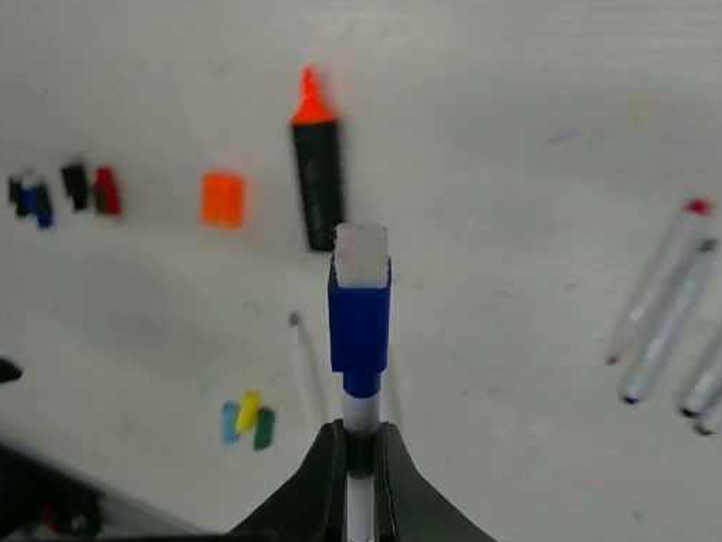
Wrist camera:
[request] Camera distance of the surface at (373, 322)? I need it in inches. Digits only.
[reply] 4.2
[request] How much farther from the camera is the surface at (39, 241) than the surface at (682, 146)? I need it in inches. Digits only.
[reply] 8.2
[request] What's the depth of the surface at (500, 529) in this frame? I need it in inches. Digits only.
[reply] 13.3
